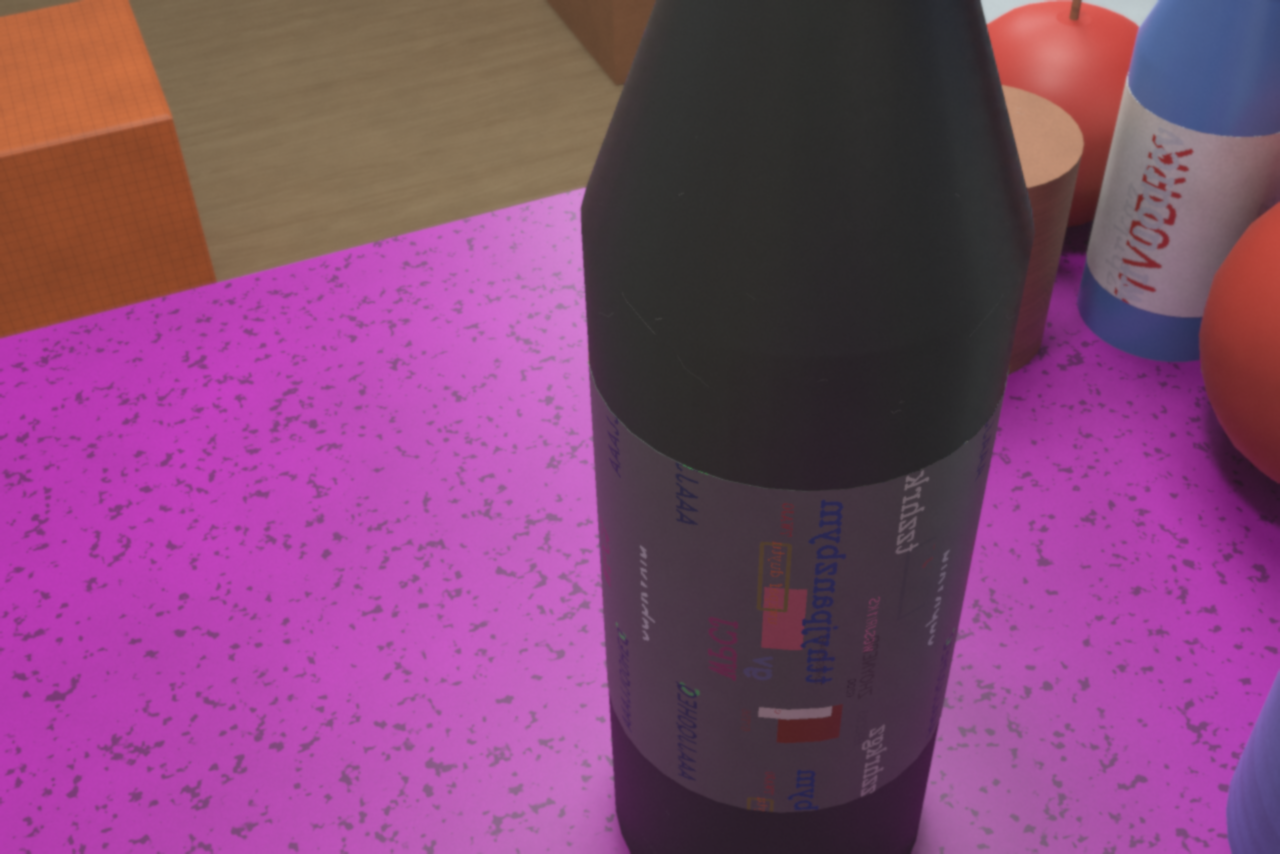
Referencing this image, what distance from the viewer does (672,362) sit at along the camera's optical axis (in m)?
0.18

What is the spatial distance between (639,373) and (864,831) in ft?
0.34

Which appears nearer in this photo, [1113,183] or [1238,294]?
[1238,294]

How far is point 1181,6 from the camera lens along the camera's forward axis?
0.33 metres

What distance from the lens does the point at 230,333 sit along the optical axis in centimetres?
40.0

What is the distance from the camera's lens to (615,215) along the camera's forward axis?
0.18 metres

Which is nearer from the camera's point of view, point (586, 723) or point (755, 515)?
point (755, 515)

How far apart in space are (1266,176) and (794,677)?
0.660 ft

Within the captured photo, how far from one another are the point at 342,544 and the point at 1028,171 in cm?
18.1

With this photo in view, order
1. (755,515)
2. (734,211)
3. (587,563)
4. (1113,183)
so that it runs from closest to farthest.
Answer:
1. (734,211)
2. (755,515)
3. (587,563)
4. (1113,183)

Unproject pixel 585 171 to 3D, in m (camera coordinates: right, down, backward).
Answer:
(-0.073, -0.344, -2.004)

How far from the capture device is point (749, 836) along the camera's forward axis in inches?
9.82

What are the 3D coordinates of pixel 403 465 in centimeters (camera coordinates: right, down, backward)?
(-5.8, 0.9, -36.2)

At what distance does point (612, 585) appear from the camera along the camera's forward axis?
23.3 centimetres

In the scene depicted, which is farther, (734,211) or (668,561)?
(668,561)

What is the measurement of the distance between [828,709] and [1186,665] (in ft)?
0.41

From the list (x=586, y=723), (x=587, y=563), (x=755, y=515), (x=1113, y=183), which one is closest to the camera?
(x=755, y=515)

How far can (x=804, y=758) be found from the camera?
233mm

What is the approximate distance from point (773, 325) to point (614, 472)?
0.04 metres

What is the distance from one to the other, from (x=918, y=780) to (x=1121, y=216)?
172mm

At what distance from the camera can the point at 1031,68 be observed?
1.275 feet

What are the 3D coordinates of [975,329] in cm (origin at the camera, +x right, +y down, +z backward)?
(4.1, -1.2, -18.3)

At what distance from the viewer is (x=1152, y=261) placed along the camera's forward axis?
1.200ft
